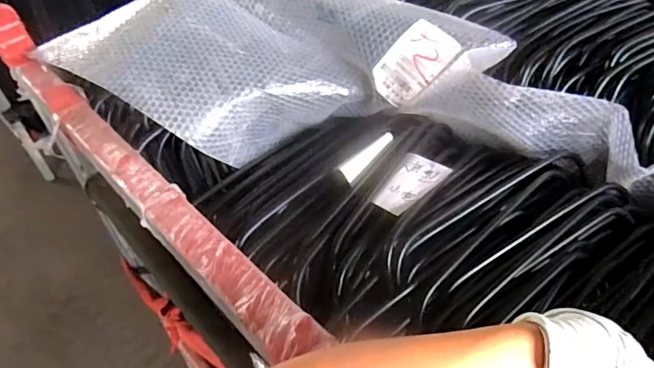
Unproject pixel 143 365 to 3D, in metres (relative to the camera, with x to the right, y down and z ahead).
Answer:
(-0.618, 0.616, 1.666)

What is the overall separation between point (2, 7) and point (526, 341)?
33.67 inches

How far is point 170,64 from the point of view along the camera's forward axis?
2.240ft

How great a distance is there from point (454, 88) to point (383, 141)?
119 mm

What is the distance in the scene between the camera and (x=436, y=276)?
53.5 centimetres

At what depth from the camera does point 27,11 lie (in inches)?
84.84

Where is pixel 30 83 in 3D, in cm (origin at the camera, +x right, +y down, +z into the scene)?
(-45.4, -15.4, 77.6)

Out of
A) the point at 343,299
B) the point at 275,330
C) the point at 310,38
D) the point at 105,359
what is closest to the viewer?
the point at 275,330

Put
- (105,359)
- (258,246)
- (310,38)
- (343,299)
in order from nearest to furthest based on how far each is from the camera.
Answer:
(343,299), (258,246), (310,38), (105,359)

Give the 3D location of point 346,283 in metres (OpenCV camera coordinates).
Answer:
(0.021, 0.108, 0.524)

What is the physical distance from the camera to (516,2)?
83.7cm

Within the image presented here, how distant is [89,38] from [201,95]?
0.219 metres

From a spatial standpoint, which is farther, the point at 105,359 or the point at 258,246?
the point at 105,359

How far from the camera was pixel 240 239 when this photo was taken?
1.914 feet

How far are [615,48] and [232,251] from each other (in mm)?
620

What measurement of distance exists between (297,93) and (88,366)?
55.85 inches

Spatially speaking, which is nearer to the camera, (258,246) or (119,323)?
(258,246)

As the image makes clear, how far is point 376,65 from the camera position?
70.9 centimetres

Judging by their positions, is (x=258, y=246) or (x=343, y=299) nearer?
(x=343, y=299)

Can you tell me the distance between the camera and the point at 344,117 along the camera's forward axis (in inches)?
31.00

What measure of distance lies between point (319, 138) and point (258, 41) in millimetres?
171

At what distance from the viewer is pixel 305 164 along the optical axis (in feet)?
2.324

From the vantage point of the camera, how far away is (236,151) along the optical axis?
725 mm
